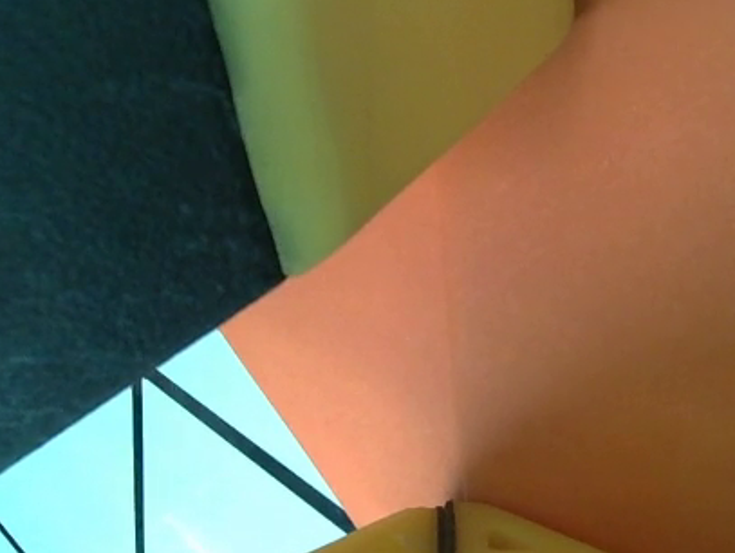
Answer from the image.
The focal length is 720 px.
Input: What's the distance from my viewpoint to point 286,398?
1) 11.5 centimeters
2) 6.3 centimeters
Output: 1
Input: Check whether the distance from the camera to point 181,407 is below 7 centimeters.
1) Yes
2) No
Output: 2
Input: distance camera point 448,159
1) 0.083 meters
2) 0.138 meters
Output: 1
